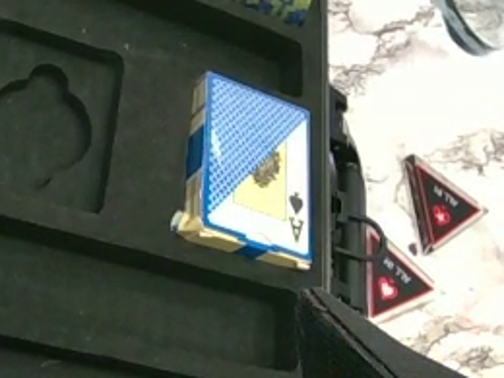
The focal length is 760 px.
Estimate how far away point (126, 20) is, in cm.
42.6
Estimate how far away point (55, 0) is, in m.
0.41
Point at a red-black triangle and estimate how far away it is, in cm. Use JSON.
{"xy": [442, 208], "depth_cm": 51.2}
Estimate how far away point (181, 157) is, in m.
0.38
